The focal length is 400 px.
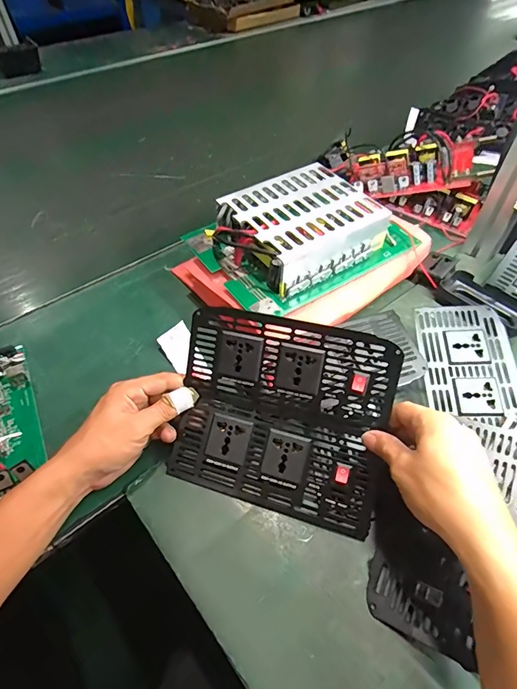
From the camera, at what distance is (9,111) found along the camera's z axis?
1.085 m

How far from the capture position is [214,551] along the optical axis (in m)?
0.348

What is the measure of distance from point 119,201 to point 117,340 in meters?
0.406

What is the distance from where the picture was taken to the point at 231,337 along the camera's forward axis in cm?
37.0

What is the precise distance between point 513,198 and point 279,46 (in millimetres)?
1282

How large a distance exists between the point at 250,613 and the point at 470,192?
0.668m

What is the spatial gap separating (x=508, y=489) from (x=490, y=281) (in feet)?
1.010

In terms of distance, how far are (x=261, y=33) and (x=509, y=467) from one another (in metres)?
1.549

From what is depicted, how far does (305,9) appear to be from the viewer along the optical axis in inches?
55.77

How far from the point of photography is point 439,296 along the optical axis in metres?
0.537

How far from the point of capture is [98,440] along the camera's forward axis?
0.340 m

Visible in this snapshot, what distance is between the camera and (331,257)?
1.520 ft

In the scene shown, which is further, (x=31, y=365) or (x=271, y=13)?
(x=271, y=13)

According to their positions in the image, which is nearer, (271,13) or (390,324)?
(390,324)

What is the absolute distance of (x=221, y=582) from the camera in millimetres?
333

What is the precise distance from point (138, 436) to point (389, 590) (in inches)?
9.58

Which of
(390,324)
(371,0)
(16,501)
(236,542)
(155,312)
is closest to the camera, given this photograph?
(16,501)

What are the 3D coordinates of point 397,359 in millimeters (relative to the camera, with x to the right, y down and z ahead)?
(117, 13, 338)

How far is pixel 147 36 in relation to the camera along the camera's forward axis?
4.742 ft

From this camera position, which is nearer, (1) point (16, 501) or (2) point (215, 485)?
(1) point (16, 501)

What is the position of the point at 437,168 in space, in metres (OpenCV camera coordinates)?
(0.266, -0.261, 0.597)

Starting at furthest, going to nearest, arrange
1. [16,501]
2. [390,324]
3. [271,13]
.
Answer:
[271,13]
[390,324]
[16,501]

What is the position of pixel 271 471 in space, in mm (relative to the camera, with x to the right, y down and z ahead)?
(12, 116, 369)
